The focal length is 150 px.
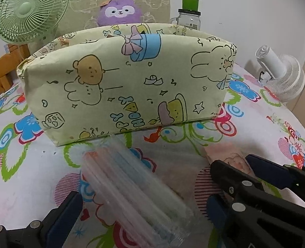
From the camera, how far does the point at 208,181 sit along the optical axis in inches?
4.77

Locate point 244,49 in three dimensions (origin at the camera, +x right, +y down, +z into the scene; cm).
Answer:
(47.7, -40.8, 61.3)

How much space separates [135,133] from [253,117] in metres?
0.178

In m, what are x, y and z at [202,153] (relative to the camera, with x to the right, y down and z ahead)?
(0.050, 0.028, 0.143)

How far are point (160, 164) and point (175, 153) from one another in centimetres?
1.9

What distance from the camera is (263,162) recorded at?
0.360 feet

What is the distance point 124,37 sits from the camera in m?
0.092

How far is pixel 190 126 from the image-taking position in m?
0.172

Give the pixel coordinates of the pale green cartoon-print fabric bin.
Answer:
(127, 83)

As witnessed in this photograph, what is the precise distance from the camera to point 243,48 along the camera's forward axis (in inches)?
24.07

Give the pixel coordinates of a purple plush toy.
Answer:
(119, 11)

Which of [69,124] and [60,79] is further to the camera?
[69,124]

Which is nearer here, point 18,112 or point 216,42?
point 216,42

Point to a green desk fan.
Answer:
(30,11)

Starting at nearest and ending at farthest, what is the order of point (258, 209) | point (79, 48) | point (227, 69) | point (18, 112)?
point (258, 209) < point (79, 48) < point (227, 69) < point (18, 112)

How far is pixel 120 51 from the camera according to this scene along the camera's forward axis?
94mm

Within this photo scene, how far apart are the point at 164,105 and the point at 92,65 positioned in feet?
0.245

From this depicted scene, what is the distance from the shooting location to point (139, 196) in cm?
10.5

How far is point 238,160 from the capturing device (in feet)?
0.421

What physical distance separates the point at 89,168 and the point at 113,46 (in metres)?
0.103
